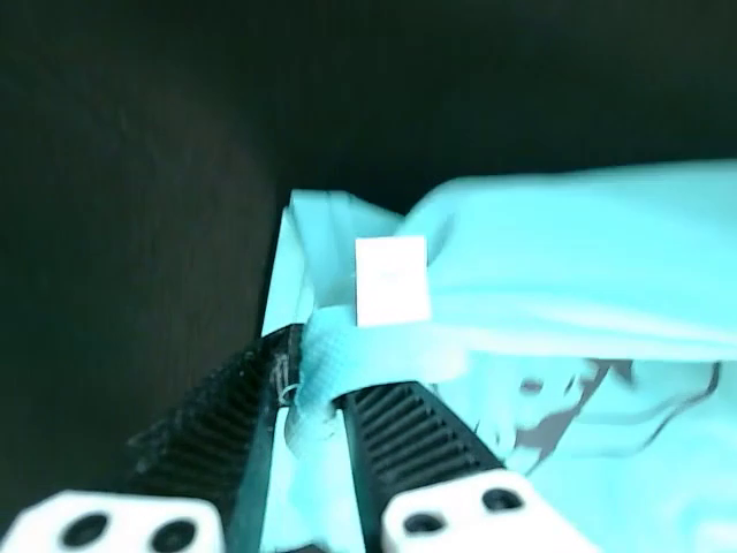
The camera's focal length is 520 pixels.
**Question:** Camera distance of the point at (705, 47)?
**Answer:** Around 6.8 in.

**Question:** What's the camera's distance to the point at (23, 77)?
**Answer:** Around 7.8 in.

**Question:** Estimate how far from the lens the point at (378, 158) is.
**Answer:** Around 7.6 in.

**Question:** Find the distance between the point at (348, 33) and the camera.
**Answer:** Around 7.2 in.

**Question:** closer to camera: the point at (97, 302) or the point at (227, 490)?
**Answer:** The point at (227, 490).

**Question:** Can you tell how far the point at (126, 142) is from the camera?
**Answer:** Around 7.9 in.

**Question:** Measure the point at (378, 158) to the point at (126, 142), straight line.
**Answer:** Around 3.8 in.

